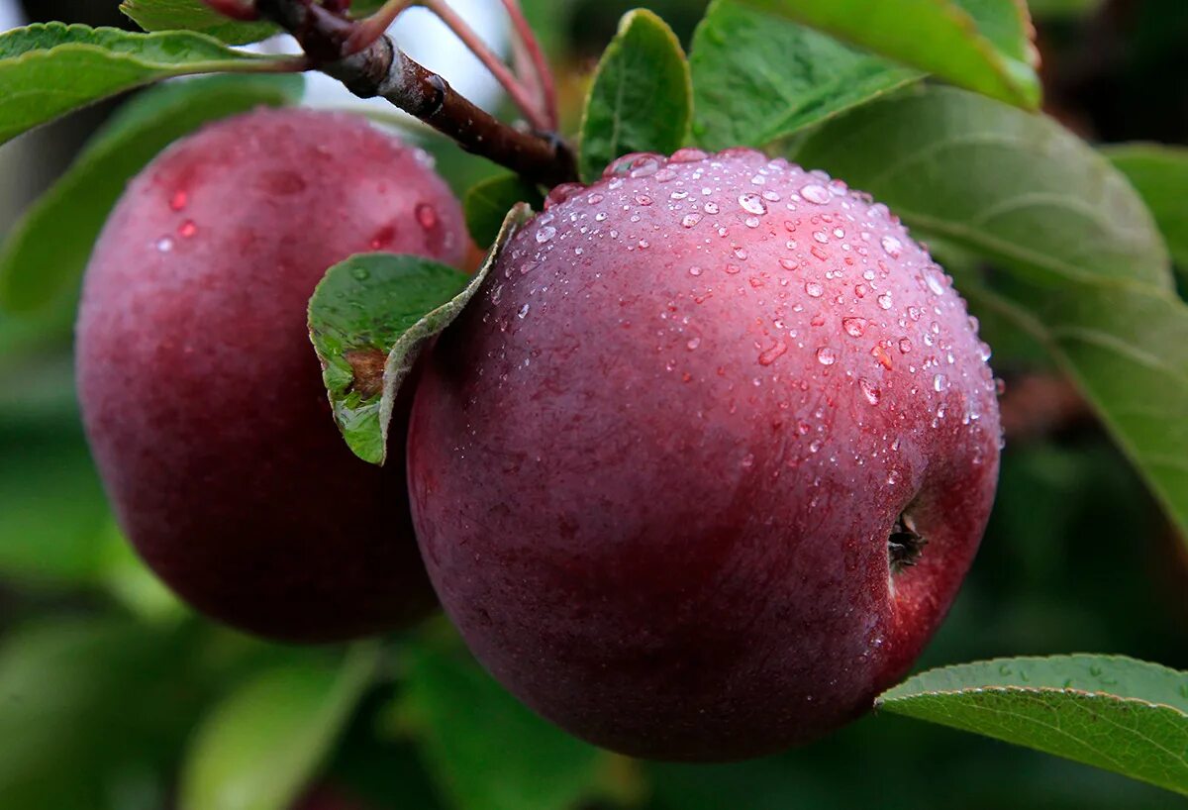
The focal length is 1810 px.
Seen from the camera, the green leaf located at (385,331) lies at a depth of 8.9 in.
